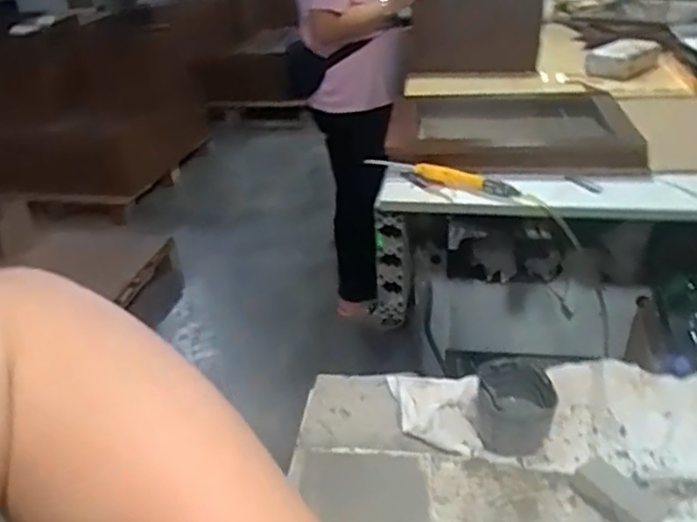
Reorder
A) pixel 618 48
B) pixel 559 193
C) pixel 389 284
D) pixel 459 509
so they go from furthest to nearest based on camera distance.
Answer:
pixel 618 48
pixel 389 284
pixel 559 193
pixel 459 509

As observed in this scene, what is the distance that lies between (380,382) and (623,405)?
0.788ft

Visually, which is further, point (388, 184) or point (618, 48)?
point (618, 48)

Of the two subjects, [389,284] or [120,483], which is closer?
[120,483]

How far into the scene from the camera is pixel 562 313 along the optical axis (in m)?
1.587

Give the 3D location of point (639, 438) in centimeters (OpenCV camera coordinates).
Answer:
(26.2, 16.0, 60.5)

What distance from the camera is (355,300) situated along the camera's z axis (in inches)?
96.05

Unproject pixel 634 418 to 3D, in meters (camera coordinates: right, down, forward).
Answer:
(0.266, 0.146, 0.625)

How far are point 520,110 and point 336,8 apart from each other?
527 millimetres

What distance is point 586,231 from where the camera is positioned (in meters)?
1.505

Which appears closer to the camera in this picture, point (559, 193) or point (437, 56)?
point (559, 193)

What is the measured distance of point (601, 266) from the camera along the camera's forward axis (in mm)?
1544

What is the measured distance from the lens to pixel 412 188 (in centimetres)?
122.2

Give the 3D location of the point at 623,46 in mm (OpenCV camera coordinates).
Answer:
(733, -572, 1794)

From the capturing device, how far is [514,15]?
1.784m

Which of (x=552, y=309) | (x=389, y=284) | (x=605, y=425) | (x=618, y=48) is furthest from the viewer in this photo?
(x=618, y=48)

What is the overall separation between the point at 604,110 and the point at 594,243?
0.967 feet

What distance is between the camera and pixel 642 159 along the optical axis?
49.51 inches

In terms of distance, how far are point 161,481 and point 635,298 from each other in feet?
4.893

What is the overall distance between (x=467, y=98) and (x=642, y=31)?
2.479 feet

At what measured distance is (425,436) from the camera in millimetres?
623

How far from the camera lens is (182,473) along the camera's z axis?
0.212m

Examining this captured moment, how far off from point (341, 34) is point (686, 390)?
4.480ft
